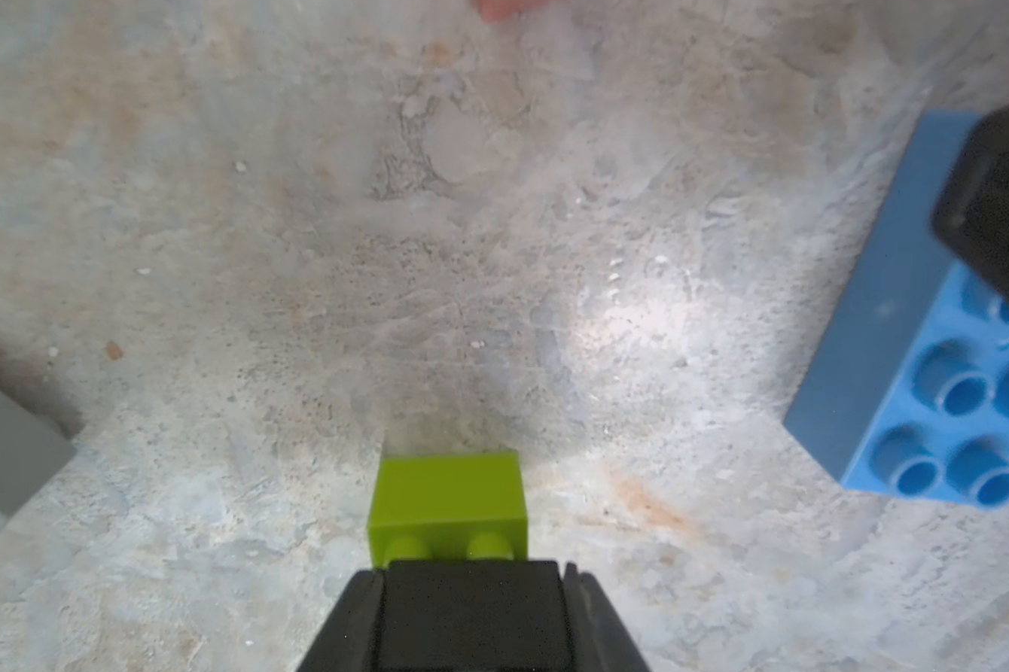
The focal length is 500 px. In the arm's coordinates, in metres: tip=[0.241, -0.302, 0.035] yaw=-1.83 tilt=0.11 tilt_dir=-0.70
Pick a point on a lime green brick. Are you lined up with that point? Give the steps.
Lime green brick: pixel (446, 509)
Going straight down, the gripper lands at: (475, 508)
Gap right in the picture ≈ -0.006 m
Gap up in the picture ≈ 0.013 m
Picture right, in the arm's axes = (cos(yaw), sin(yaw)) = (cos(-1.83), sin(-1.83)) = (-0.256, -0.967)
Picture up, in the arm's axes = (-sin(yaw), cos(yaw)) = (0.967, -0.256)
Move = gap right * picture right + gap up * picture up = -0.006 * (-0.256, -0.967) + 0.013 * (0.967, -0.256) = (0.014, 0.002) m
Target = tip + move = (0.241, -0.302) + (0.014, 0.002) = (0.255, -0.300) m
Length of the move = sqrt(0.014^2 + 0.002^2) = 0.014 m
Lined up (within 0.02 m)? 0.014 < 0.02, so yes
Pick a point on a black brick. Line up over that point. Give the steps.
Black brick: pixel (470, 615)
Going straight down, the gripper lands at: (475, 508)
Gap right in the picture ≈ -0.002 m
Gap up in the picture ≈ 0.012 m (as if seen from straight overhead; perspective puts the point's pixel below the landing spot)
Picture right, in the arm's axes = (cos(yaw), sin(yaw)) = (cos(-1.83), sin(-1.83)) = (-0.256, -0.967)
Picture up, in the arm's axes = (-sin(yaw), cos(yaw)) = (0.967, -0.256)
Move = gap right * picture right + gap up * picture up = -0.002 * (-0.256, -0.967) + 0.012 * (0.967, -0.256) = (0.012, -0.001) m
Target = tip + move = (0.241, -0.302) + (0.012, -0.001) = (0.253, -0.303) m
Length of the move = sqrt(0.012^2 + (-0.001)^2) = 0.012 m
Lined up already (within 0.02 m)? 0.012 < 0.02, so yes
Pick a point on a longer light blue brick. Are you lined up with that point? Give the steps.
Longer light blue brick: pixel (910, 364)
Going straight down, the gripper lands at: (475, 508)
Gap right in the picture ≈ 0.071 m
Gap up in the picture ≈ 0.043 m
Picture right, in the arm's axes = (cos(yaw), sin(yaw)) = (cos(-1.83), sin(-1.83)) = (-0.256, -0.967)
Picture up, in the arm's axes = (-sin(yaw), cos(yaw)) = (0.967, -0.256)
Move = gap right * picture right + gap up * picture up = 0.071 * (-0.256, -0.967) + 0.043 * (0.967, -0.256) = (0.023, -0.080) m
Target = tip + move = (0.241, -0.302) + (0.023, -0.080) = (0.264, -0.382) m
Length of the move = sqrt(0.023^2 + (-0.080)^2) = 0.083 m
Lined up (within 0.02 m)? 0.083 >= 0.02, so no
